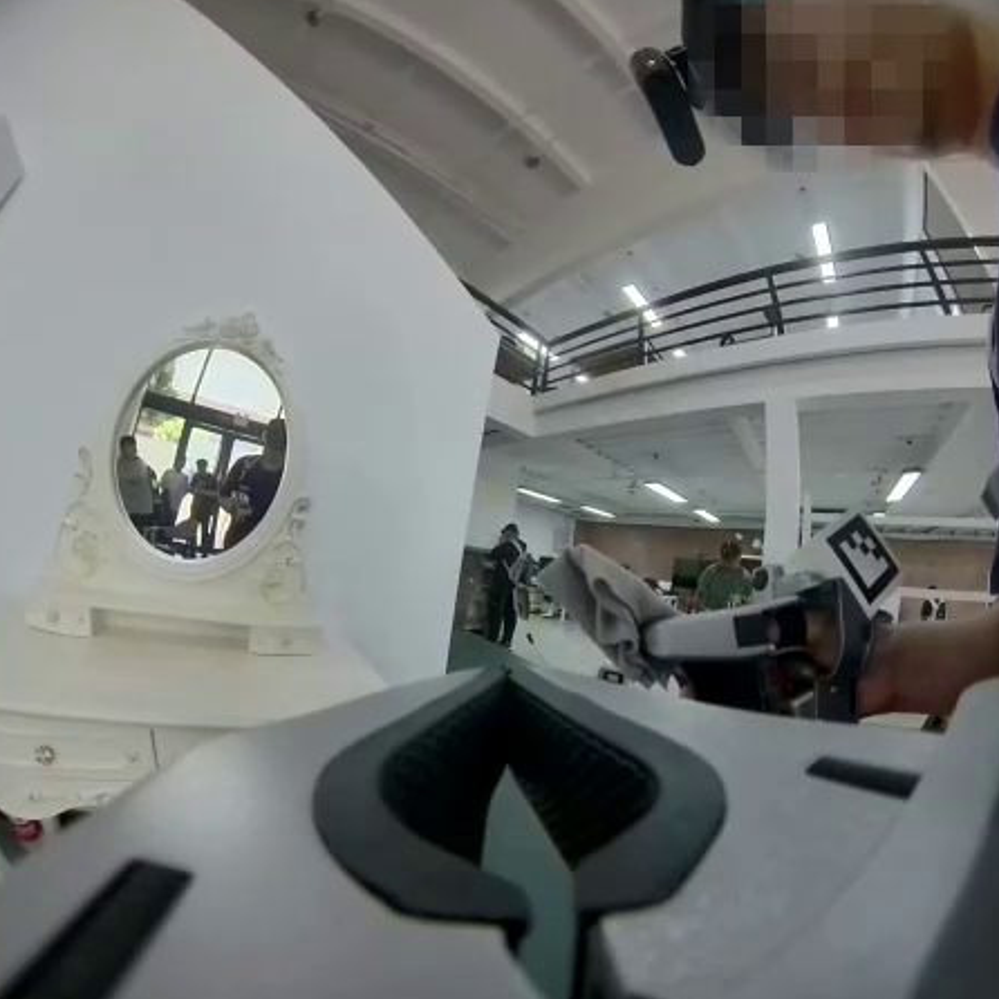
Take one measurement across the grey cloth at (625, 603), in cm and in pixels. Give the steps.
True span ≈ 4.7 cm
Edge pixels: (591, 637), (644, 585)
Apparent span = sqrt((644 - 591)^2 + (637 - 585)^2) = 74 px
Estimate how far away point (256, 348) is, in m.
0.712
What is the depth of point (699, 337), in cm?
275.9
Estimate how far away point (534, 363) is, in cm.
377.0
